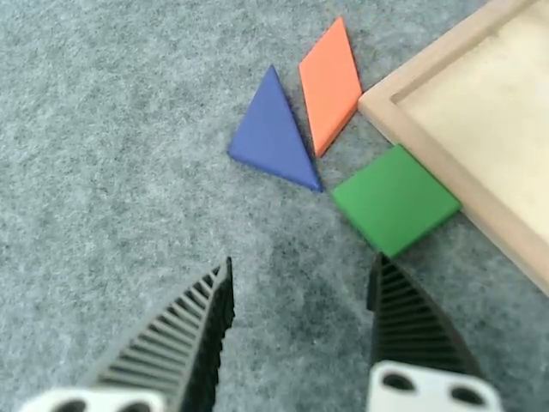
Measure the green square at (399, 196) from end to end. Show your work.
Real size ≈ 3.7 cm
Endpoints: (355, 228), (431, 174)
Size in pixels = √((431 − 355)² + (228 − 174)²) = 93 px
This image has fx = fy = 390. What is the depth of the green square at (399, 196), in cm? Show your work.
Distance = focal length × real size / size in pixels = 390 × 3.7 / 93 = 15.5 cm
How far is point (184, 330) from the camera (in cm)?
9.3
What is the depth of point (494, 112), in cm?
16.4
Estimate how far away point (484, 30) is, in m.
0.171
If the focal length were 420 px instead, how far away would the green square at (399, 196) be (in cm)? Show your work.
Distance = focal length × real size / size in pixels = 420 × 3.7 / 93 = 16.7 cm
